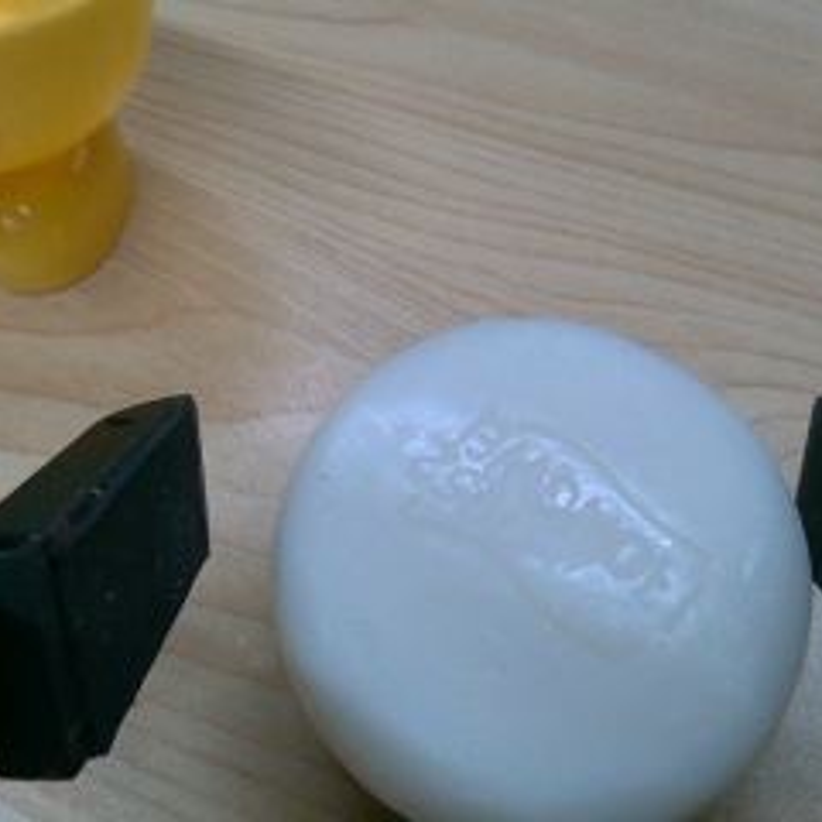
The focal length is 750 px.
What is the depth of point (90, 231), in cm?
14.4
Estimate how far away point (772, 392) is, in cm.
13.7
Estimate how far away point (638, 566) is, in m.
0.084
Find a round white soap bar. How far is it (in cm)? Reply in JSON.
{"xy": [542, 573], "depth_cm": 8.3}
